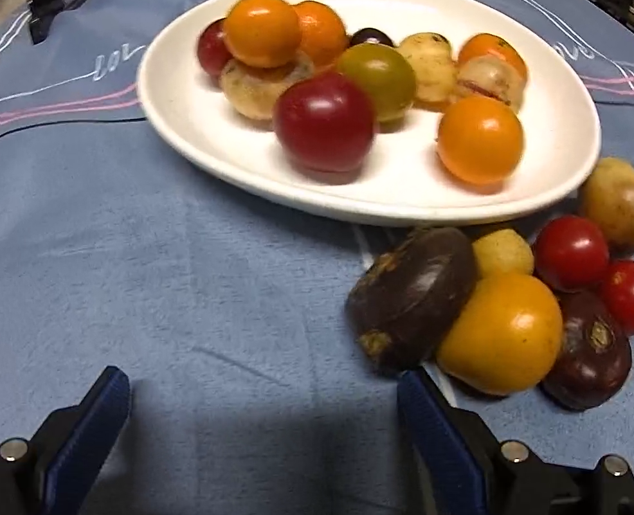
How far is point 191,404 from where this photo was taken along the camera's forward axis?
0.380ft

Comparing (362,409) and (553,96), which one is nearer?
(362,409)

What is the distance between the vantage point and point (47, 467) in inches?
2.28

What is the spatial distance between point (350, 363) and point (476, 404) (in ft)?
0.149

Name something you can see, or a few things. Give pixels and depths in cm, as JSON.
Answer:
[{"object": "dark purple fruit", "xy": [415, 296], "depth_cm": 10.4}]

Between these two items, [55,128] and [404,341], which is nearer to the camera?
[404,341]

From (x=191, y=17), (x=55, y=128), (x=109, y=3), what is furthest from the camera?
(x=109, y=3)

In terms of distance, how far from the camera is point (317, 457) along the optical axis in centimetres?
10.9

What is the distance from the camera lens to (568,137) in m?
0.168

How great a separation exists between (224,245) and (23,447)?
0.342ft

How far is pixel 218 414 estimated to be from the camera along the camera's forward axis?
115 mm

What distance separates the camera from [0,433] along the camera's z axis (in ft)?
0.330

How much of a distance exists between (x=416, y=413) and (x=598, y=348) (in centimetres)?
7.1

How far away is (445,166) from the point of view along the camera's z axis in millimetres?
162

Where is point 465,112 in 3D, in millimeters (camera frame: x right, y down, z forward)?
(62, -58, 145)

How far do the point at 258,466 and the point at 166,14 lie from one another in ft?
1.129

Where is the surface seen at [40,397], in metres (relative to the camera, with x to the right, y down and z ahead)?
(-0.099, 0.052, 0.111)

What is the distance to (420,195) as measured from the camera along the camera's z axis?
0.161 meters
